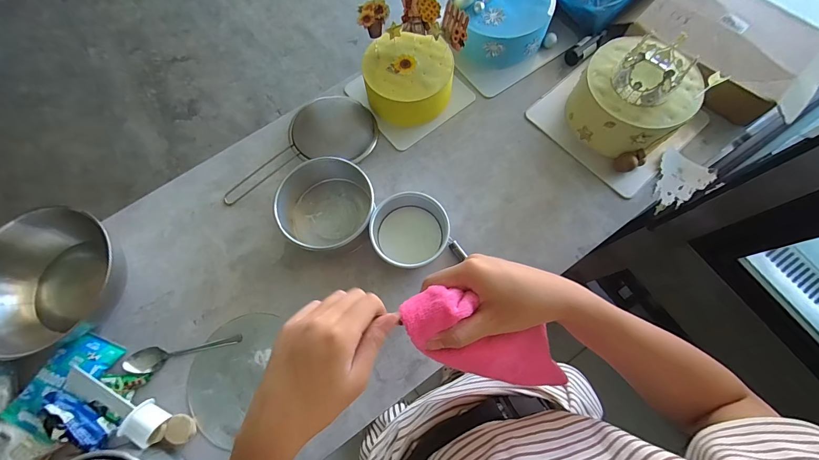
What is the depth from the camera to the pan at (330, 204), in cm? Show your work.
Edges: (272, 204), (374, 204)
Actual span parallel to the image plane ~ 18.6 cm
Apparent span = 374 - 272 = 102 px
Focal length ~ 350 px
Distance = focal length * actual span / apparent span = 350 * 18.6 / 102 = 63.8 cm
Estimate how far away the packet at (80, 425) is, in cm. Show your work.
Edges: (41, 407), (108, 439)
Actual span parallel to the image plane ~ 11.2 cm
Apparent span = sqrt((108 - 41)**2 + (439 - 407)**2) = 74 px
Distance = focal length * actual span / apparent span = 350 * 11.2 / 74 = 53.0 cm
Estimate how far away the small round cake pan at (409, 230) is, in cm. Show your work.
Edges: (368, 230), (450, 230)
Actual span parallel to the image plane ~ 14.8 cm
Apparent span = 450 - 368 = 82 px
Distance = focal length * actual span / apparent span = 350 * 14.8 / 82 = 63.2 cm
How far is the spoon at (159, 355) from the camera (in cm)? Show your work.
Edges: (125, 372), (239, 334)
Actual span parallel to the image plane ~ 20.2 cm
Apparent span = sqrt((239 - 125)**2 + (372 - 334)**2) = 120 px
Distance = focal length * actual span / apparent span = 350 * 20.2 / 120 = 58.9 cm
